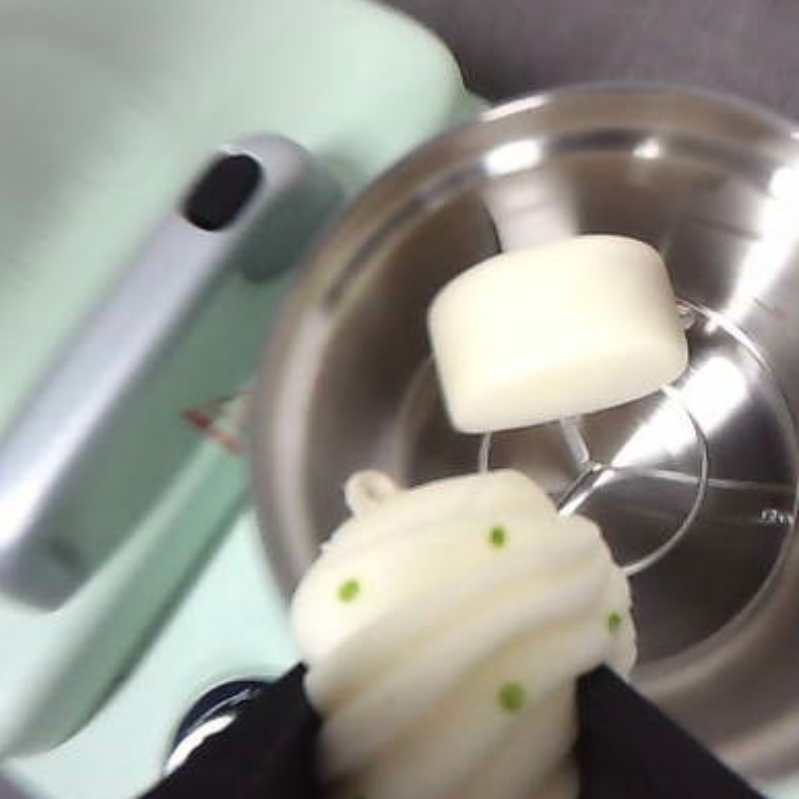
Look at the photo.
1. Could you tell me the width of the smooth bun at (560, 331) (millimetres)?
42 mm
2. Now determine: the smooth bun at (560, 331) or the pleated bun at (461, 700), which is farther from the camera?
the smooth bun
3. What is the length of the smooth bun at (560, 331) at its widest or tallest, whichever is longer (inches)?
2.5 in
